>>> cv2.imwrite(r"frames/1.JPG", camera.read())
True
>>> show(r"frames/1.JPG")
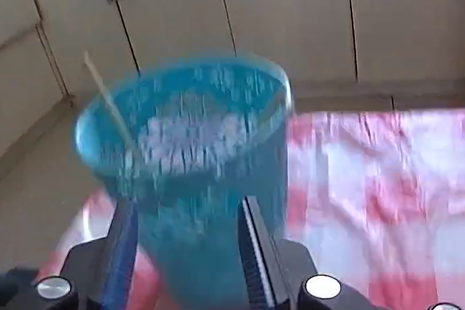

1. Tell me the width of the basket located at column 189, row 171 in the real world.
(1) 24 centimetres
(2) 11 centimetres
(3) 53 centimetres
(2)
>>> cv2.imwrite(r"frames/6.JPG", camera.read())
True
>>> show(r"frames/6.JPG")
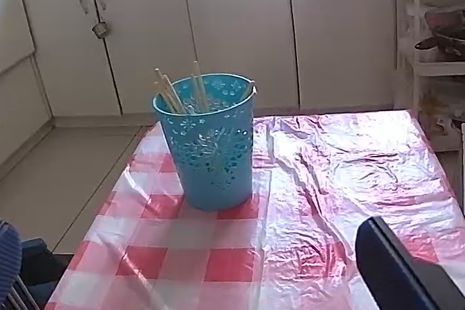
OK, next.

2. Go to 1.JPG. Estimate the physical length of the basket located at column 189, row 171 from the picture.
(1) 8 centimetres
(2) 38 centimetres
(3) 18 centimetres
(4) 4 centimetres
(3)
